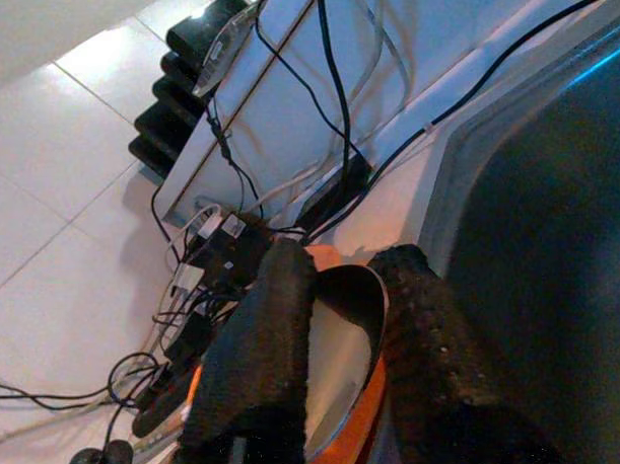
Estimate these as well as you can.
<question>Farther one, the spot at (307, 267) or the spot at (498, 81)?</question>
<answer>spot at (498, 81)</answer>
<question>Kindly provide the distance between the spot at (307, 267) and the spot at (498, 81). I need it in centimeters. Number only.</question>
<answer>39</answer>
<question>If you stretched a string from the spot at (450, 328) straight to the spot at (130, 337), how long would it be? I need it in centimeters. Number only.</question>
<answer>81</answer>
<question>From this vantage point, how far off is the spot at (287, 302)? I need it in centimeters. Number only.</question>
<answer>7</answer>
